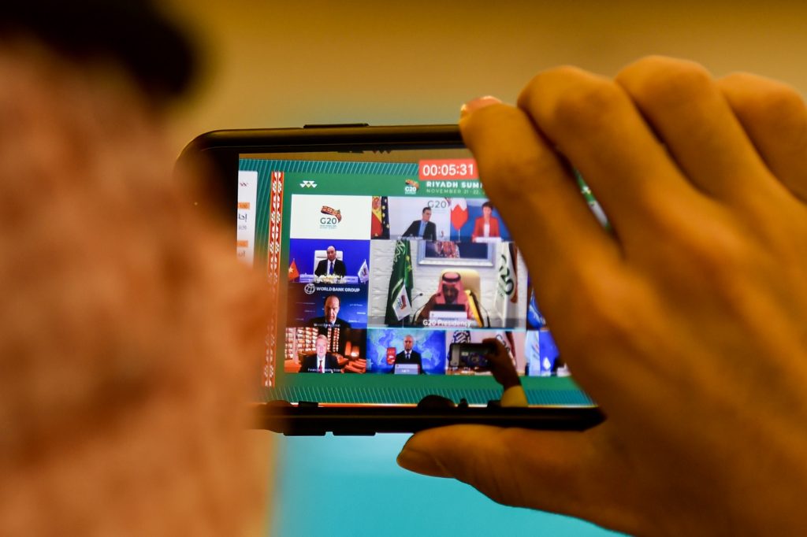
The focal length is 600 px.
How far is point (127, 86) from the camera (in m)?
0.05
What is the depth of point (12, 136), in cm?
4.9
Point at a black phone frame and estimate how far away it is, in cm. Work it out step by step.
Location: (329, 413)
Endpoints: (248, 130), (451, 424)
Size in the image = sqrt((451 - 248)^2 + (424 - 130)^2) = 357 px
Actual size: about 8.4 cm
Distance = focal length * actual size / size in the image = 600 * 8.4 / 357 = 14.1 cm
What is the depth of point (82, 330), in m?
0.05
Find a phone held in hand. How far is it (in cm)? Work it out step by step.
Location: (382, 283)
Endpoints: (214, 131), (582, 428)
Size in the image = sqrt((582 - 214)^2 + (428 - 131)^2) = 473 px
Actual size: about 13.1 cm
Distance = focal length * actual size / size in the image = 600 * 13.1 / 473 = 16.6 cm
